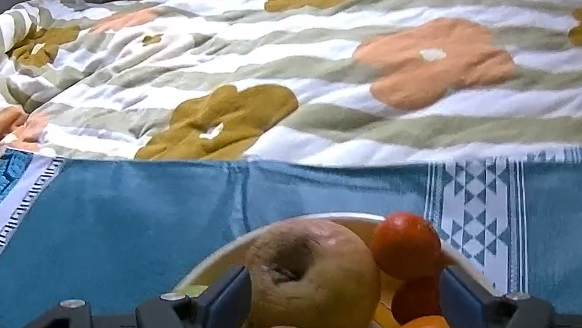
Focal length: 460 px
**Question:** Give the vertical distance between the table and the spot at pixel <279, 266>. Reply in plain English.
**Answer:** It's 6.0 centimetres up.

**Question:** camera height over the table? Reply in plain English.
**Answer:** It's 23.8 centimetres up.

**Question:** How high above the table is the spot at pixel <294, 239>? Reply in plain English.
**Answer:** Its height is 6.5 centimetres.

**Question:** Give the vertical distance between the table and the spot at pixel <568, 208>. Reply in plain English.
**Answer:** Its height is 0.0 centimetres.

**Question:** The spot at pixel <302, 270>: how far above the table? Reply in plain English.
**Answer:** It's 5.9 centimetres up.

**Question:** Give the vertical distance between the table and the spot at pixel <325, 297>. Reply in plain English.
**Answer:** It's 5.7 centimetres up.

